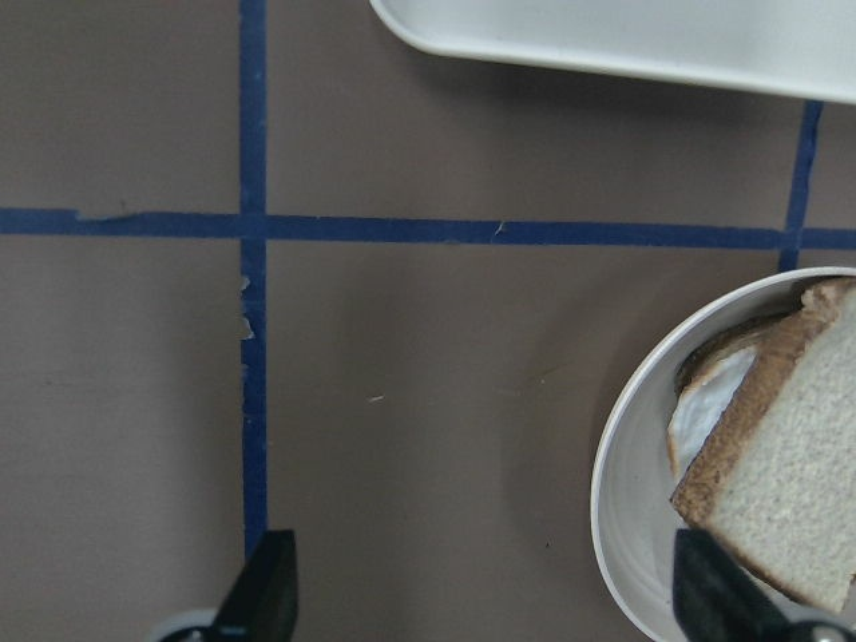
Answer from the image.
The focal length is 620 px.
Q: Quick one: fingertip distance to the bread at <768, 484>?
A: approx. 15.6 centimeters
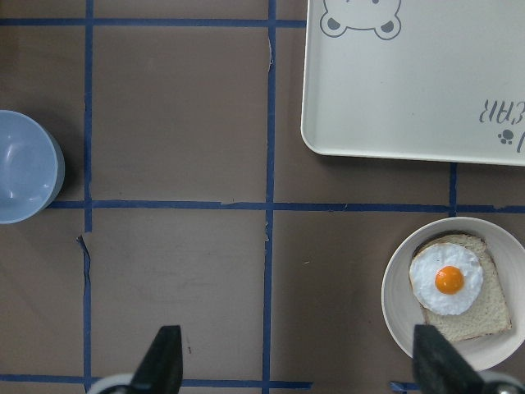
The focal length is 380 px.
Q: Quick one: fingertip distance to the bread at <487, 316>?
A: approx. 43.2 centimeters
